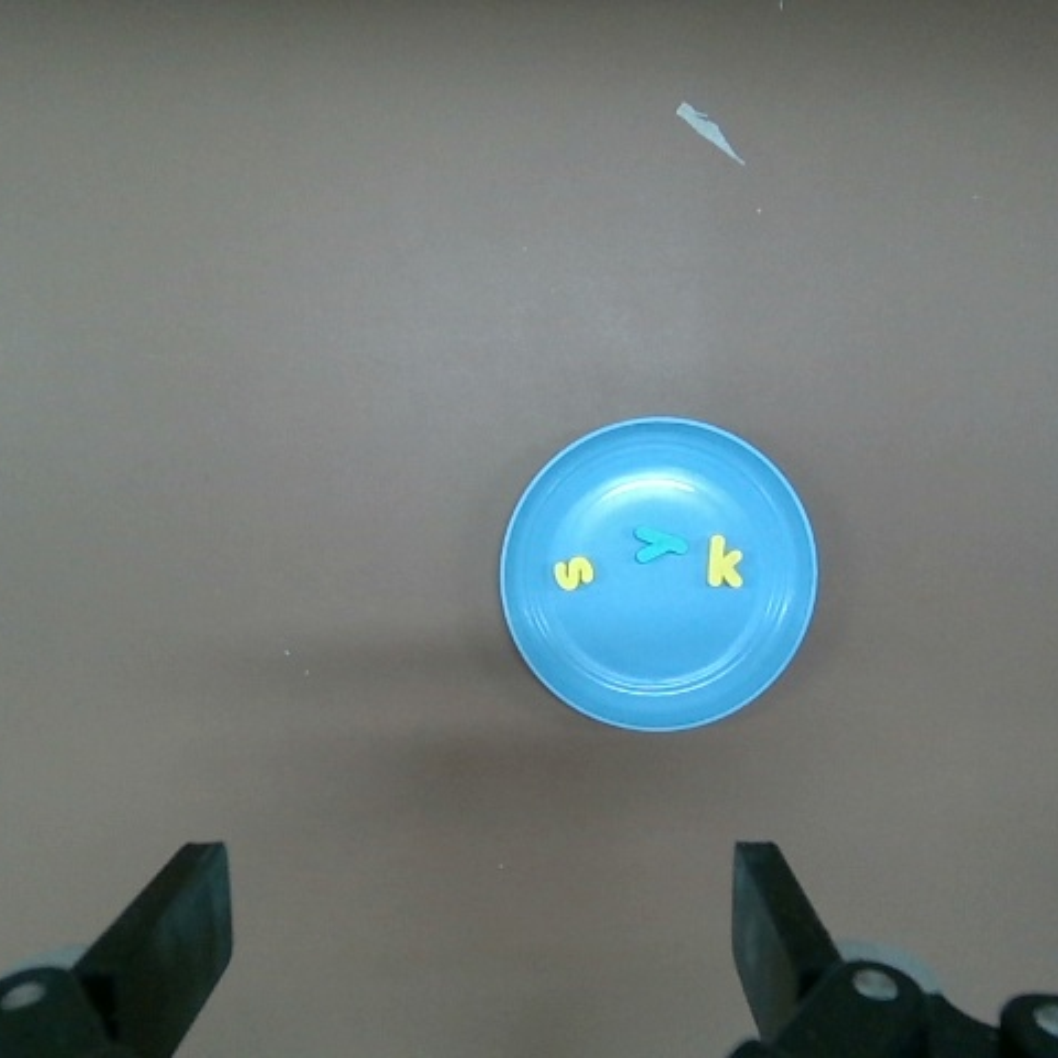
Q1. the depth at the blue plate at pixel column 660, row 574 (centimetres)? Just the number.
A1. 55.0

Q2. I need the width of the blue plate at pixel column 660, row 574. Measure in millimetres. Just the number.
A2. 197

